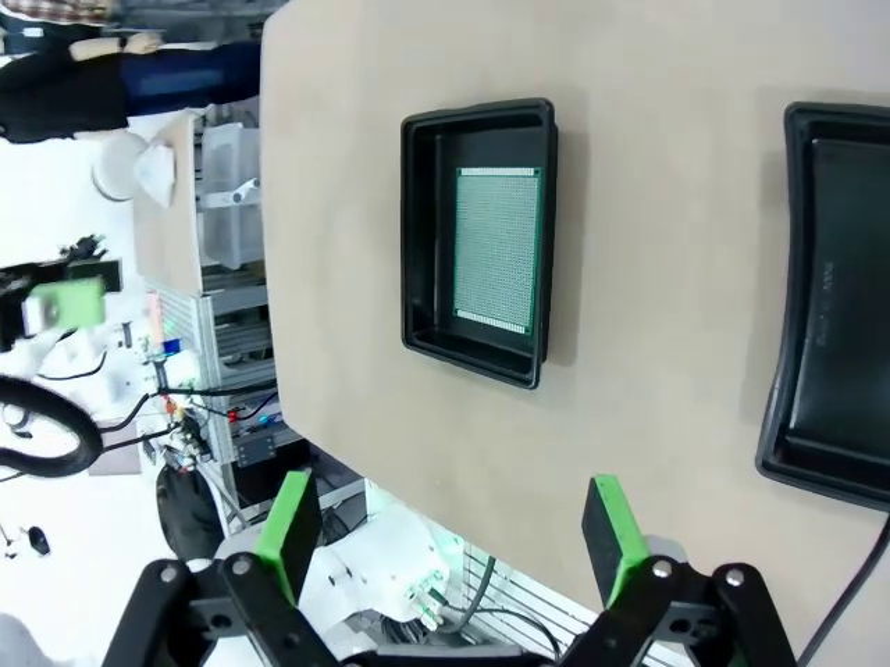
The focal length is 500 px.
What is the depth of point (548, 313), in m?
0.33
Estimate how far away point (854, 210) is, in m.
0.18
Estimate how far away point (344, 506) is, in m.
2.36
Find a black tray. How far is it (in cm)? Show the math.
Pixel: (477, 163)
Endpoints: (479, 106), (479, 371)
Size in the image = 371 - 106 = 265 px
Physical size ~ 19.0 cm
Depth = focal length * physical size / size in the image = 500 * 19.0 / 265 = 35.8 cm
